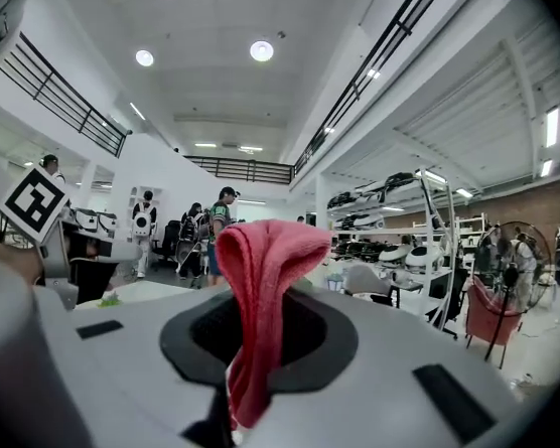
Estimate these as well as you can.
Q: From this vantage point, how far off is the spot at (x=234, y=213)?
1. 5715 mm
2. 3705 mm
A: 2.
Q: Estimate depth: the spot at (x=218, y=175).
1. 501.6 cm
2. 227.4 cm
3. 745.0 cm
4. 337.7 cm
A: 1.
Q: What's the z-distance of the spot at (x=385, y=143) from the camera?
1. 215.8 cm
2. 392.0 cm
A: 1.
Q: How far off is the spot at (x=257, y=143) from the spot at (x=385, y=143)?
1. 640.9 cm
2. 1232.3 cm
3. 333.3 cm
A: 1.
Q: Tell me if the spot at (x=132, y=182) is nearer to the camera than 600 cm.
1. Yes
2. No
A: 1.
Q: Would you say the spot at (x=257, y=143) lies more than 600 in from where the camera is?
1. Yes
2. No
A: 2.
